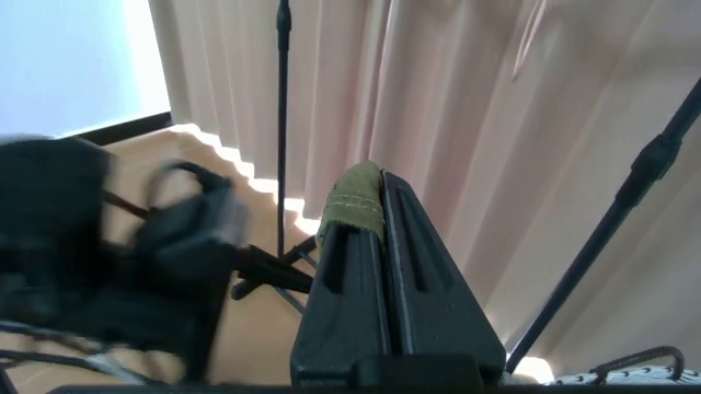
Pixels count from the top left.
The camera's distance to the spot at pixel x=71, y=107 is greater than its distance to the spot at pixel x=524, y=82 by 98.0 centimetres.
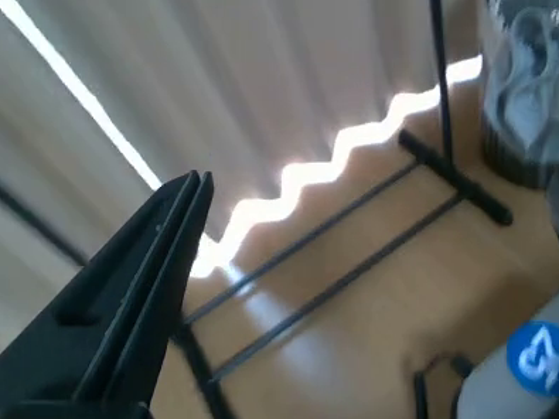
The camera's distance to the spot at pixel x=273, y=61 is greater than its distance to the spot at pixel x=16, y=33 by 23.6 centimetres.
